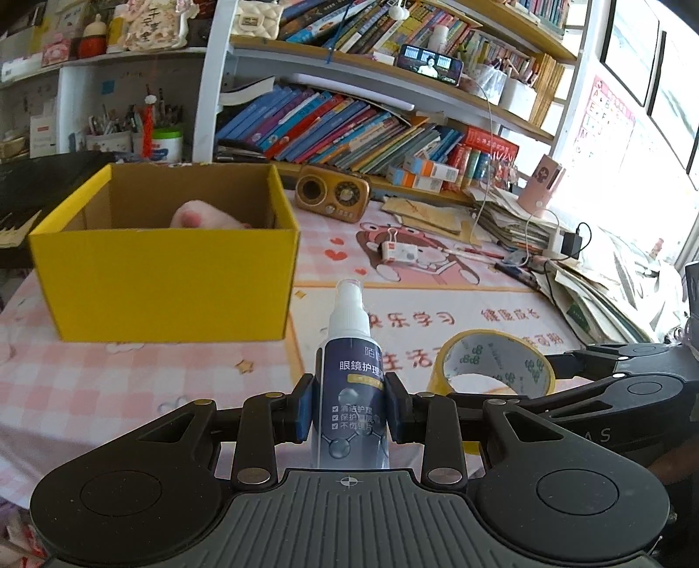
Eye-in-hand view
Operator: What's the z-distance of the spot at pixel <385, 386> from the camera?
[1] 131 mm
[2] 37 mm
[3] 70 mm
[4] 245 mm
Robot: [1] 131 mm
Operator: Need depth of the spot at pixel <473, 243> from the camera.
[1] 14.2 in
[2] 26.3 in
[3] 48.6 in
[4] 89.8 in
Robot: [2] 26.3 in
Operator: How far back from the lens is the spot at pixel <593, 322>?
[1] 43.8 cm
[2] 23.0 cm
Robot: [1] 43.8 cm
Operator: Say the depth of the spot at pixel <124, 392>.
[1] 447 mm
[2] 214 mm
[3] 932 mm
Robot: [2] 214 mm
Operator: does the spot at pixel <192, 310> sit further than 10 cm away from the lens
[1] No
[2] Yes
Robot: [2] Yes
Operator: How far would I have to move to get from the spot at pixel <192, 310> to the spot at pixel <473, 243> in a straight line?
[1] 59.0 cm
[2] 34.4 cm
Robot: [1] 59.0 cm
